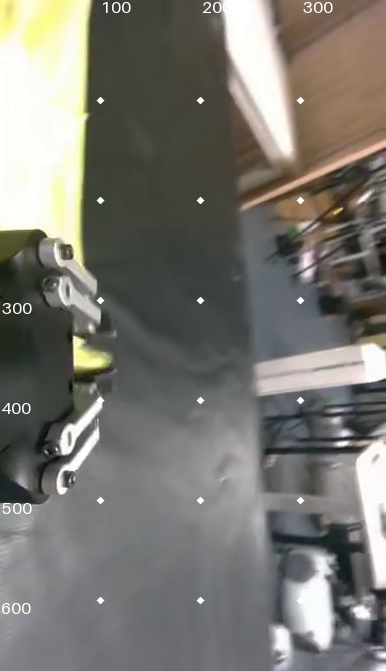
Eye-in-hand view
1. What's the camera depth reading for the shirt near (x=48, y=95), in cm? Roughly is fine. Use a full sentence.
In this image, the depth of the shirt near (x=48, y=95) is roughly 27 centimetres.
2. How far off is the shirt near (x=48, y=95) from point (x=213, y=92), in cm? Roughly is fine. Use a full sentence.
The segment joining point (x=213, y=92) and the shirt near (x=48, y=95) has a length of 43 centimetres.
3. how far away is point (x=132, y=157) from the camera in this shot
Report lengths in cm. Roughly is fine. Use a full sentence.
The estimated depth of point (x=132, y=157) from the camera is 36 centimetres.
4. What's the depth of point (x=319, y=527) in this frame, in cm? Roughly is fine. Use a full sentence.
From where the picture was taken, point (x=319, y=527) is about 310 centimetres away.
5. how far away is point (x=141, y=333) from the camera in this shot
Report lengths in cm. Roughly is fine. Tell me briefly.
In camera coordinates, point (x=141, y=333) has a depth of 32 centimetres.
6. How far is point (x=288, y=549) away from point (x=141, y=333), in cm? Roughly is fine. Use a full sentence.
The vector from point (x=288, y=549) to point (x=141, y=333) has a length of 262 centimetres.
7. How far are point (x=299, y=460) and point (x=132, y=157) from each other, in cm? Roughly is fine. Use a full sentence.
Point (x=132, y=157) lies at a distance from point (x=299, y=460) of about 312 centimetres.
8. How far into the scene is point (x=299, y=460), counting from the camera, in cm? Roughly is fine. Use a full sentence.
From the viewpoint of this photo, point (x=299, y=460) is 301 centimetres away.
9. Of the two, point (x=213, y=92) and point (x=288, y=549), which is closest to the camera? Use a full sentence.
Of point (x=213, y=92) and point (x=288, y=549), the one in front from the camera's view is point (x=213, y=92).
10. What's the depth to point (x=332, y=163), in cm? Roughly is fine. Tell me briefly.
The image puts point (x=332, y=163) at a depth of 104 centimetres.
